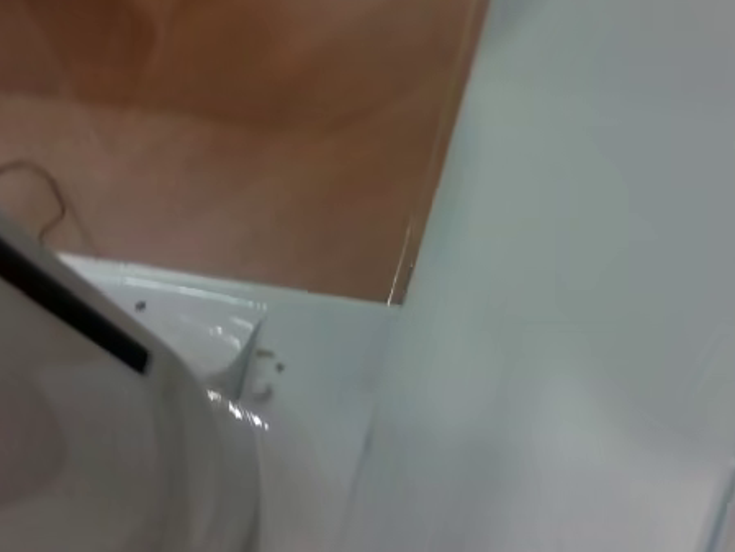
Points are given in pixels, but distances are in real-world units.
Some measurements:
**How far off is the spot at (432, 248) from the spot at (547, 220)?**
roughly 3.4 cm

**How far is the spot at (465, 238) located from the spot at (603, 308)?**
4.4 cm

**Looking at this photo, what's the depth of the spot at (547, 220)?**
The spot at (547, 220) sits about 27.7 cm away.

